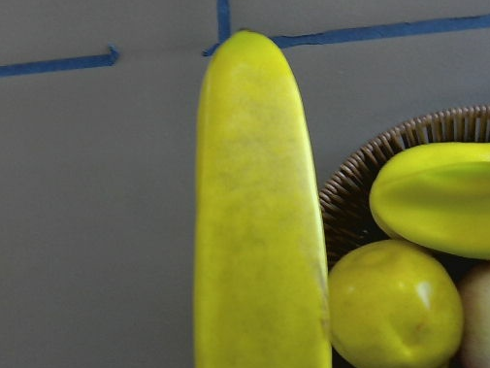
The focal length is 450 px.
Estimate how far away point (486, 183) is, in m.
0.228
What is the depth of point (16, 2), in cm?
39.2
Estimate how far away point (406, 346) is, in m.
0.217
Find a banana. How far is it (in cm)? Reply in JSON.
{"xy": [262, 336], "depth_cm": 10.4}
